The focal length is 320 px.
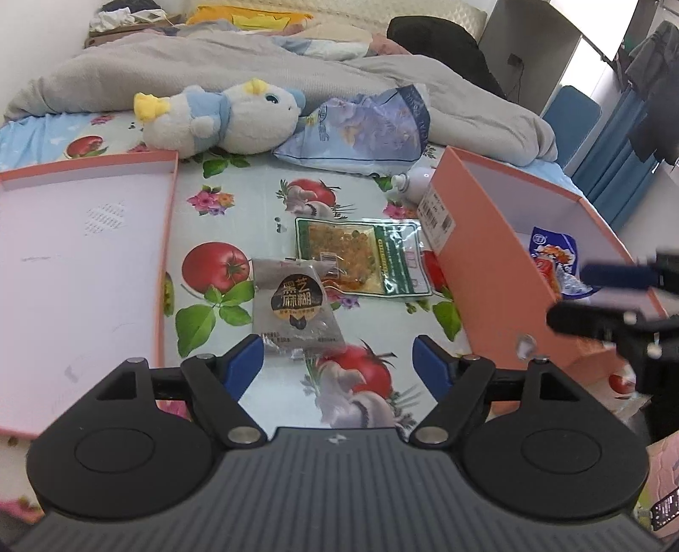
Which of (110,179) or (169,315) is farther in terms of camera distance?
(110,179)

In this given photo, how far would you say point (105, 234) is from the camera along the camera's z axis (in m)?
0.275

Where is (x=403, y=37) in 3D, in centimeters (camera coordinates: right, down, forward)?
(26.7, -95.0, 104.7)

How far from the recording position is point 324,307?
0.858ft

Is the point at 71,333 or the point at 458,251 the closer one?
the point at 71,333

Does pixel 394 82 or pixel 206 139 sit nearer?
pixel 206 139

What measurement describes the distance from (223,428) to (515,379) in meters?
0.084

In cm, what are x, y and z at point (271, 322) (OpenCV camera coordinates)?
(-5.6, 4.6, 25.4)

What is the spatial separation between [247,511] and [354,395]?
0.712 feet

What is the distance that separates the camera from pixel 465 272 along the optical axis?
33.3 cm

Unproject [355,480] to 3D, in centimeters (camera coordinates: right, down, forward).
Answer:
(0.3, 3.8, 4.7)

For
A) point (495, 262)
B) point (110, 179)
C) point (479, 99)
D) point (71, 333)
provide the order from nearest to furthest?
point (71, 333)
point (495, 262)
point (110, 179)
point (479, 99)

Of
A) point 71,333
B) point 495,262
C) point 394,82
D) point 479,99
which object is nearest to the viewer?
point 71,333

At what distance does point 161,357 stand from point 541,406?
238 millimetres

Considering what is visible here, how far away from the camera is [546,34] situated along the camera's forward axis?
1.347 meters

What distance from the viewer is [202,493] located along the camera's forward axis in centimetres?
4.1

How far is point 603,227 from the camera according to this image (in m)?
0.413

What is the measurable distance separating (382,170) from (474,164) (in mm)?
145

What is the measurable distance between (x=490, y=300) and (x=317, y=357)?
176 mm

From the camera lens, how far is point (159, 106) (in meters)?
0.323

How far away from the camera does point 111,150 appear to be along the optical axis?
14.58 inches

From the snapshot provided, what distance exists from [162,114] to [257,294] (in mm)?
272

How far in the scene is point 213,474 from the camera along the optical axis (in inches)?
1.83
